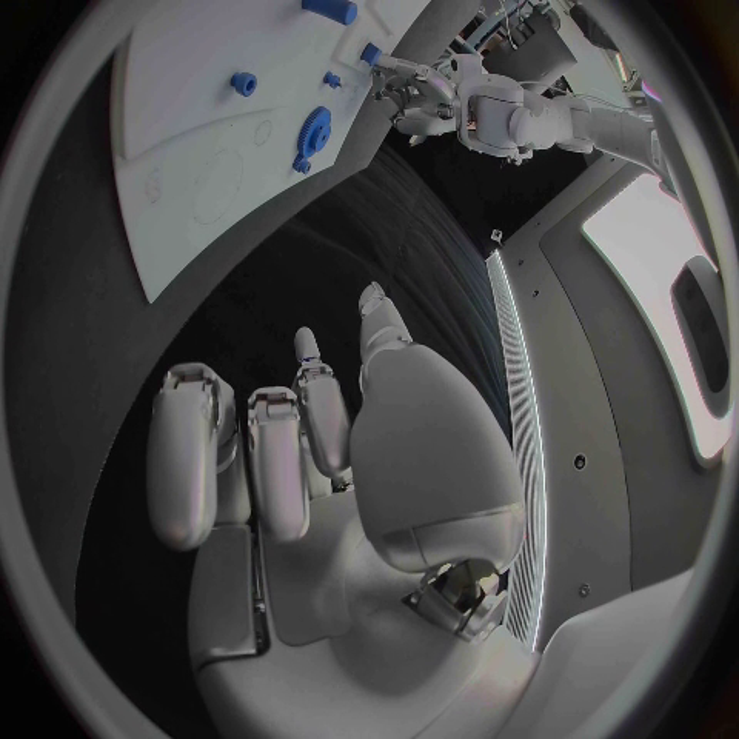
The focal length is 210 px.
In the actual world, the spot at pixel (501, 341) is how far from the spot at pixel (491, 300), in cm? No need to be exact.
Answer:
45 cm
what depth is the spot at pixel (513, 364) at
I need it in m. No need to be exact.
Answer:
1.70 m
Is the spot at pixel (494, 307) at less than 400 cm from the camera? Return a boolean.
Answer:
True
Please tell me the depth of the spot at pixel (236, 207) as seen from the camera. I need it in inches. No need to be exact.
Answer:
7 in
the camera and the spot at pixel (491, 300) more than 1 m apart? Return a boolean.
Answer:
True
